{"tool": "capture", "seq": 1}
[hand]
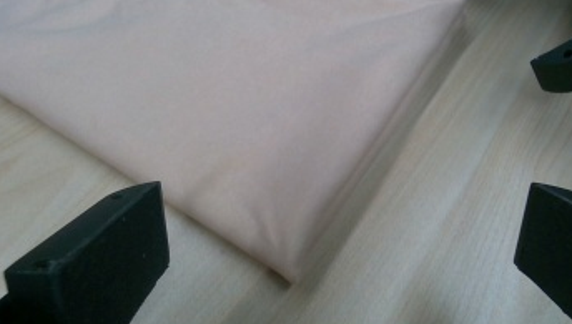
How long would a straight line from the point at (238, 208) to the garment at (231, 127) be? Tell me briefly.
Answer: Best guess: 0.039 m.
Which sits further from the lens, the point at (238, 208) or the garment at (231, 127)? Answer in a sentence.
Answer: The garment at (231, 127) is the farther one.
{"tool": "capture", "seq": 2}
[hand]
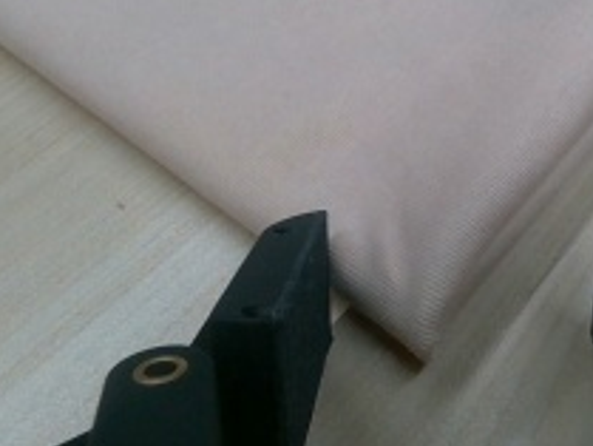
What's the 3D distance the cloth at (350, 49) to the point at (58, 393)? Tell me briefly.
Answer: Looks like 0.093 m.
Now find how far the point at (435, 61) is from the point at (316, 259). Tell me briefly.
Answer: Somewhere around 0.072 m.
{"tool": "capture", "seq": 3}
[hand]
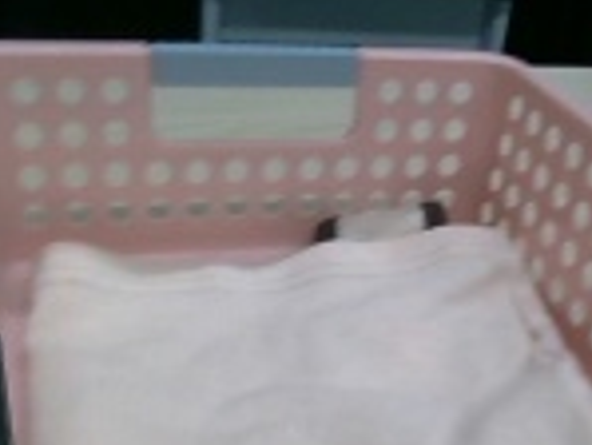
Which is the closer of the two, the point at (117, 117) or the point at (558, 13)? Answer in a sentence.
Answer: That's the point at (117, 117).
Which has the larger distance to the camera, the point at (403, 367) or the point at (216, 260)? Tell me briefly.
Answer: the point at (216, 260)
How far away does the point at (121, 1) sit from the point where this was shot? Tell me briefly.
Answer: Looks like 2.379 m.
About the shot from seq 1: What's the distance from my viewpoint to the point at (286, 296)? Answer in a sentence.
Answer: The camera is 0.118 m from the point at (286, 296).
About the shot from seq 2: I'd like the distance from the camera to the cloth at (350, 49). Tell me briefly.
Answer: 0.145 m from the camera.
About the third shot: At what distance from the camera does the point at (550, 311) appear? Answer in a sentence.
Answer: It's about 0.314 m away.
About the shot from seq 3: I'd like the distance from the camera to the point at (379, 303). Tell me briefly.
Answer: Close to 0.304 m.
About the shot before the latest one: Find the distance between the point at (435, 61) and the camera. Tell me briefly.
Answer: Somewhere near 0.138 m.
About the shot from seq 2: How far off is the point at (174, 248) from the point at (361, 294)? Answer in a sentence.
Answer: It comes to 0.039 m.
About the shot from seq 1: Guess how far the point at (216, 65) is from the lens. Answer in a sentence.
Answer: I'd estimate 0.177 m.
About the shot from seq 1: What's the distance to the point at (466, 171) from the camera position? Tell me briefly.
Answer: Estimated at 0.140 m.
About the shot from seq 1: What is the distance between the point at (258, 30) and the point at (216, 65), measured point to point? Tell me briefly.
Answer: Best guess: 0.032 m.
